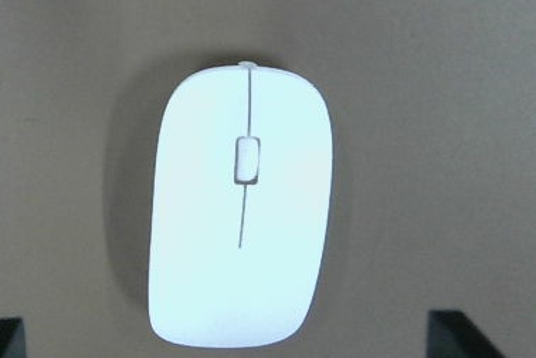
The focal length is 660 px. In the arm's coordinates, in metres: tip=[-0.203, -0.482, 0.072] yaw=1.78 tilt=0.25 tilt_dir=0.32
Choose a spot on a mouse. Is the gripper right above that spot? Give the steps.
Mouse: pixel (244, 161)
Going straight down, the gripper lands at: (206, 215)
Offset right in the picture: about 0.012 m
Offset up in the picture: about 0.019 m
Picture right, in the arm's axes = (cos(yaw), sin(yaw)) = (cos(1.78), sin(1.78)) = (-0.208, 0.978)
Picture up, in the arm's axes = (-sin(yaw), cos(yaw)) = (-0.978, -0.208)
Move = offset right * picture right + offset up * picture up = 0.012 * (-0.208, 0.978) + 0.019 * (-0.978, -0.208) = (-0.021, 0.008) m
Target = tip + move = (-0.203, -0.482) + (-0.021, 0.008) = (-0.224, -0.474) m
Distance to move = sqrt((-0.021)^2 + 0.008^2) = 0.022 m
Lined up (within 0.02 m)? 0.022 >= 0.02, so no
